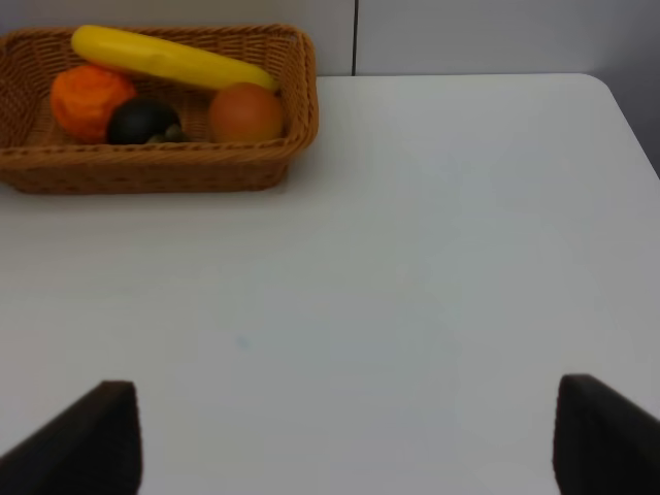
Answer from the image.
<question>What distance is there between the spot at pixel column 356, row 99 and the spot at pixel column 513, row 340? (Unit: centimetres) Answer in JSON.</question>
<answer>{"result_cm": 31.5}</answer>
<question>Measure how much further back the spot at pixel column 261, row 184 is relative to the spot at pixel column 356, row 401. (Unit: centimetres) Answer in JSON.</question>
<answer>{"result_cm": 12.6}</answer>
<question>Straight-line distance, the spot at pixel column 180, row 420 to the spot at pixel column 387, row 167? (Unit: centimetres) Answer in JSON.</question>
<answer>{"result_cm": 29.2}</answer>
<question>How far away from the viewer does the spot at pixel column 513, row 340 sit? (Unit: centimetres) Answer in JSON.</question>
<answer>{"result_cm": 44.4}</answer>
